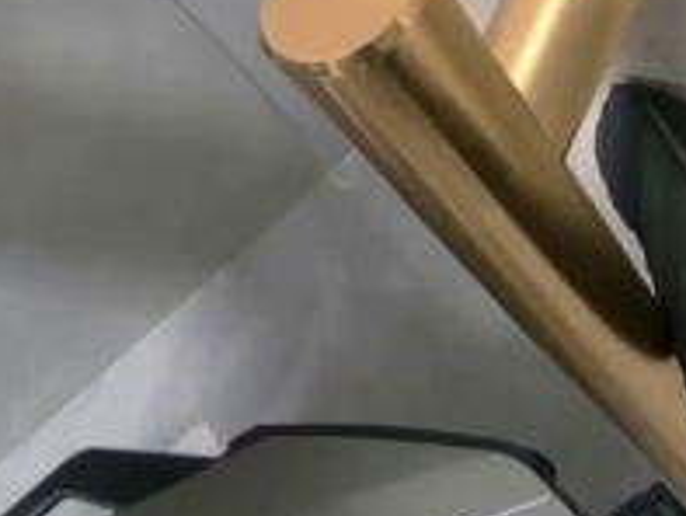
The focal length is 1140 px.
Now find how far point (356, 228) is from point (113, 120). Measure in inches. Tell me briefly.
The direct distance between point (113, 120) and point (356, 228) works out to 9.3 inches.
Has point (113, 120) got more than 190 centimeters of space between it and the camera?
no
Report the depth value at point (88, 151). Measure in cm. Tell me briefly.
The camera sees point (88, 151) at a depth of 80.0 centimeters.
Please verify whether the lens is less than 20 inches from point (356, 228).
no
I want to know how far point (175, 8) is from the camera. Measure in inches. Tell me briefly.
In camera coordinates, point (175, 8) has a depth of 29.5 inches.
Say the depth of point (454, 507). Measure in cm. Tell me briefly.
The range from the camera to point (454, 507) is 56.0 centimeters.
